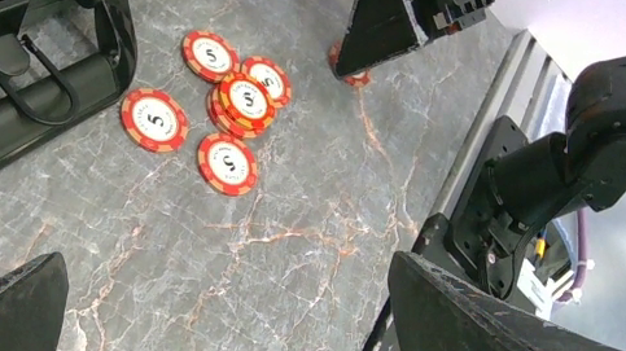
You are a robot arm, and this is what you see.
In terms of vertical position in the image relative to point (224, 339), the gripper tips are further up.
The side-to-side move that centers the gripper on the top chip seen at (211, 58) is 1 cm left.
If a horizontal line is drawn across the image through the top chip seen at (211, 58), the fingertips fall below it.
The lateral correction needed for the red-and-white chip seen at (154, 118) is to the left.
